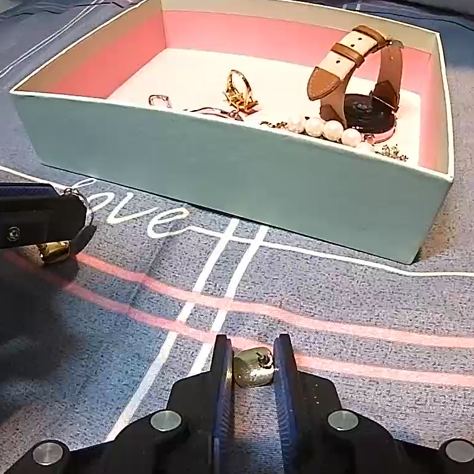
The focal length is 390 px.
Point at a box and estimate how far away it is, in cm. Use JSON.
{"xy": [251, 174], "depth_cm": 14.5}
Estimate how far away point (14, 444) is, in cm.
10.3
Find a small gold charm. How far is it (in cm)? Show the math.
Position in the image: (254, 367)
Endpoints: (251, 347), (256, 387)
Size in pixels = √((256 - 251)² + (387 - 347)²) = 40 px
Real size ≈ 1.3 cm
Depth = focal length × real size / size in pixels = 390 × 1.3 / 40 = 12.7 cm
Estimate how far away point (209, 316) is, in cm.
14.2
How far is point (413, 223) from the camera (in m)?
0.132
